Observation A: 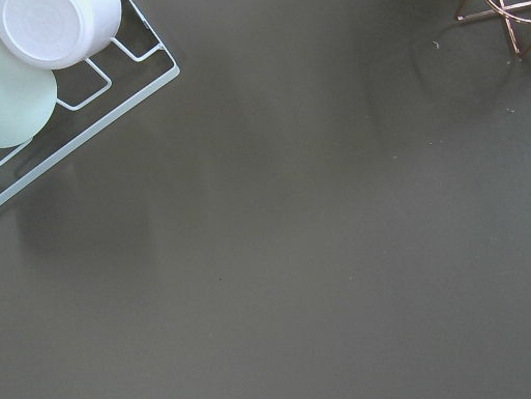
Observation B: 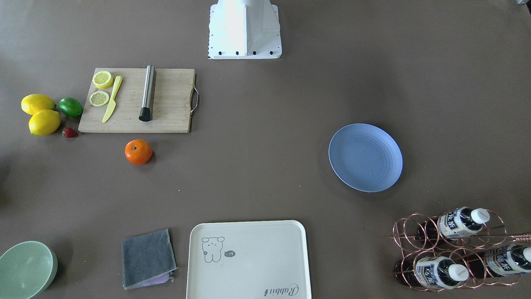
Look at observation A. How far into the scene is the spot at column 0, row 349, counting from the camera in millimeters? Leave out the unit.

412

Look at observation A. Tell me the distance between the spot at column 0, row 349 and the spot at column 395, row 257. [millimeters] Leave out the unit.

350

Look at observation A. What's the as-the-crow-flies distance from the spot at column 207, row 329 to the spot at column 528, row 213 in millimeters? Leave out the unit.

279

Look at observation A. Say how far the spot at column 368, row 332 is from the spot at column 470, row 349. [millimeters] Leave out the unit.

80

